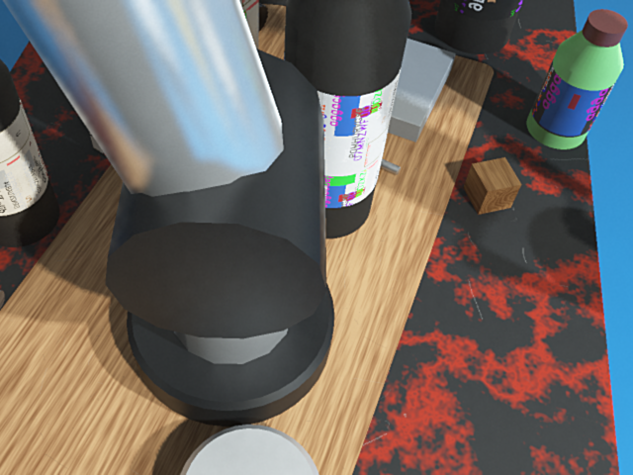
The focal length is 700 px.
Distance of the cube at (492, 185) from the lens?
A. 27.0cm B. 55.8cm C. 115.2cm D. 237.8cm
B
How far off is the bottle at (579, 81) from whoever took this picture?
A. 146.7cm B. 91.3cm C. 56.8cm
C
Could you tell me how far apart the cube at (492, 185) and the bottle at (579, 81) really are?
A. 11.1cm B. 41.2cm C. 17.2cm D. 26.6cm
A
